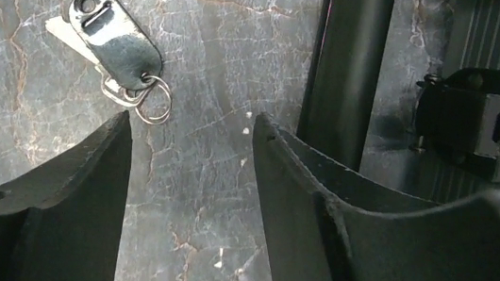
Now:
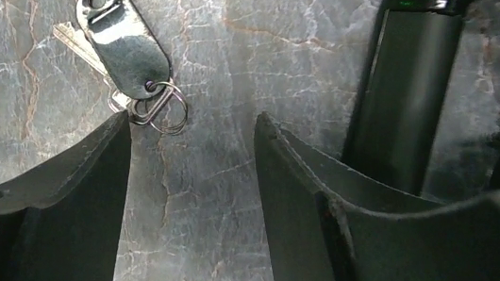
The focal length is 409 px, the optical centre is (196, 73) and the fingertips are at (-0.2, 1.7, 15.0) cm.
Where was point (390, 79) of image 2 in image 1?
[339, 40]
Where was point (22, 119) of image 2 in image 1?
[12, 92]
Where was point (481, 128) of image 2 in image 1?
[416, 77]
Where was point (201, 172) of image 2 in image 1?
[181, 129]
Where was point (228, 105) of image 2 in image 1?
[202, 68]
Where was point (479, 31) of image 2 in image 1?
out of view
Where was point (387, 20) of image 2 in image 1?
out of view
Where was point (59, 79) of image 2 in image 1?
[46, 54]
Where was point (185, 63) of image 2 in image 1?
[162, 33]
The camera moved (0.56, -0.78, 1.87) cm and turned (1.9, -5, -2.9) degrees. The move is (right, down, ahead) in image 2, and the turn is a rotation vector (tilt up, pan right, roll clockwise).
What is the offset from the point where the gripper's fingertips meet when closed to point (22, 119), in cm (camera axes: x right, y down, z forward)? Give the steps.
Same point in image 1: (12, 92)
Lens distortion: small
Without the rotation = (12, 92) rotated by (-1.9, 5, 2.9) degrees = (52, 97)
Parallax in x = 52 - 22 = 30 px
Pixels from centre = 52 - 196 = -144 px
Depth = (focal length · move right - pixels from centre · move ahead) / parallax = (409 · 0.56 - (-144) · 1.87) / 30 = (229.04 - (-269.28)) / 30 = 498.32 / 30 = 16.6 cm
Right of the camera = (x - centre x) · depth / focal length = (22 - 196) · 16.6 / 409 = -7.1 cm
Down from the camera = (y - centre y) · depth / focal length = (119 - 73) · 16.6 / 409 = 1.9 cm
Offset = (right, down, depth) - fingertips = (-7.1, 1.9, 16.6) - (-0.2, 1.7, 15.0) = (-6.9, 0.2, 1.6) cm
Between the fingers? no
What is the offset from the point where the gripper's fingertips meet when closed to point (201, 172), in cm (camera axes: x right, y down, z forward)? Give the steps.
Same point in image 1: (181, 129)
Lens distortion: small
Without the rotation = (181, 129) rotated by (-1.9, 5, 2.9) degrees = (214, 143)
Parallax in y = 143 - 172 = -29 px
Pixels from centre = 143 - 73 = 70 px
Depth = (focal length · move down - pixels from centre · move ahead) / parallax = (409 · (-0.78) - 70 · 1.87) / (-29) = (-319.02 - 130.9) / (-29) = -449.92 / (-29) = 15.5 cm
Right of the camera = (x - centre x) · depth / focal length = (201 - 196) · 15.5 / 409 = 0.2 cm
Down from the camera = (y - centre y) · depth / focal length = (172 - 73) · 15.5 / 409 = 3.8 cm
Offset = (right, down, depth) - fingertips = (0.2, 3.8, 15.5) - (-0.2, 1.7, 15.0) = (0.4, 2.1, 0.5) cm
Between the fingers? maybe
